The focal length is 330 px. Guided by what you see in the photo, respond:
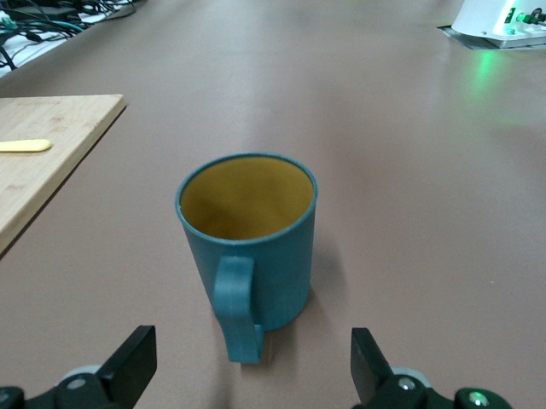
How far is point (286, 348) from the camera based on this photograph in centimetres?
21.6

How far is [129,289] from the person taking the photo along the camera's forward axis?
0.836 ft

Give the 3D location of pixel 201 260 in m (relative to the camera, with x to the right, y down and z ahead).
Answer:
(-0.041, 0.029, 0.182)

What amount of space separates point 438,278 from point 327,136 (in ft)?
0.763

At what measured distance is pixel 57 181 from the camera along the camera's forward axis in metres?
0.355

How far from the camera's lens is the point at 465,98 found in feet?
1.637

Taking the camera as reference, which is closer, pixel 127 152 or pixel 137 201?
pixel 137 201

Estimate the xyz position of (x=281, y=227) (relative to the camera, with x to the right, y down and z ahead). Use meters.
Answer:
(0.004, 0.014, 0.244)

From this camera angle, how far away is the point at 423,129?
0.433 metres

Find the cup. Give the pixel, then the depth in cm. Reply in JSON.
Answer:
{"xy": [252, 247], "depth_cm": 16.4}

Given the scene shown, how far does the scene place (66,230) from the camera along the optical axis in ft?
1.006

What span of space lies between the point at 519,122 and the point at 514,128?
23mm

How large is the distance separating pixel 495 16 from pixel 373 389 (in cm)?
81.7

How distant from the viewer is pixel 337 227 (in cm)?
29.9

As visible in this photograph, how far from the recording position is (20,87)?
584 mm

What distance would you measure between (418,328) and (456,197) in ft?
0.528

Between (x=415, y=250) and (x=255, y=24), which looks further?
(x=255, y=24)

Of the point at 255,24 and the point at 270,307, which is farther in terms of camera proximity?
the point at 255,24
